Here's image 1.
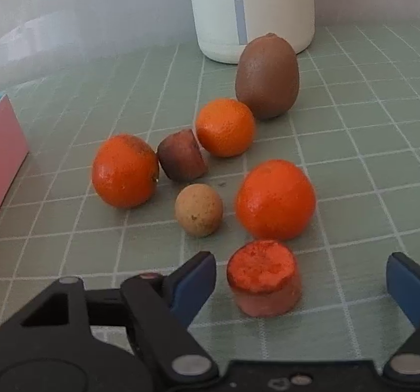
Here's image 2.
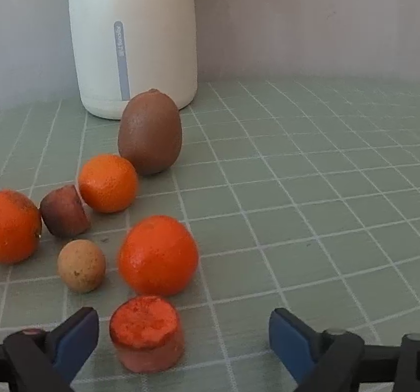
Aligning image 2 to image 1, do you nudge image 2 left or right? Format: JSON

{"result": "right"}

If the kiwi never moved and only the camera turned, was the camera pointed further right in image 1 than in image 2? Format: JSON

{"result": "no"}

